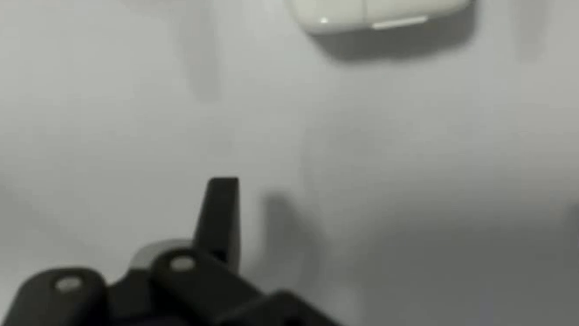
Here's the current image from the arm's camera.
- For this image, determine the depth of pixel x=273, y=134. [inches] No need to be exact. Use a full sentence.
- Measured from the camera, pixel x=273, y=134 is 7 inches away.
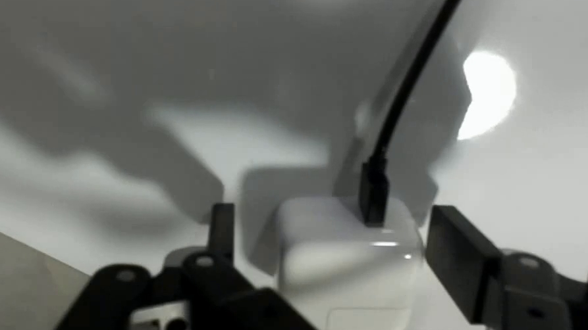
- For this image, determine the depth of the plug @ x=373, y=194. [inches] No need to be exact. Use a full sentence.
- Measured from the camera, the plug @ x=373, y=194 is 6 inches away.
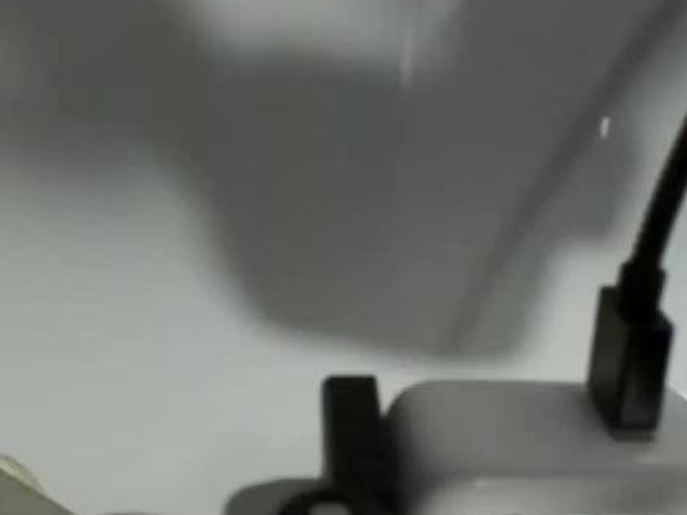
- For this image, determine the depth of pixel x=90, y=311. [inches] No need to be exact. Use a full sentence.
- Measured from the camera, pixel x=90, y=311 is 8 inches away.
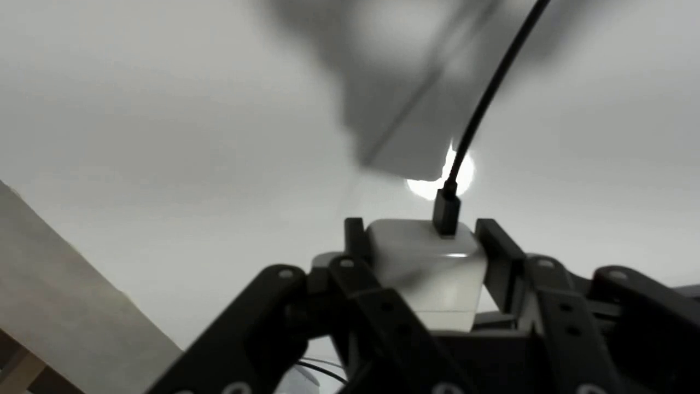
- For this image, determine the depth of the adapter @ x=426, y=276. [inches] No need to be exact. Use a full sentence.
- Measured from the camera, the adapter @ x=426, y=276 is 6 inches away.
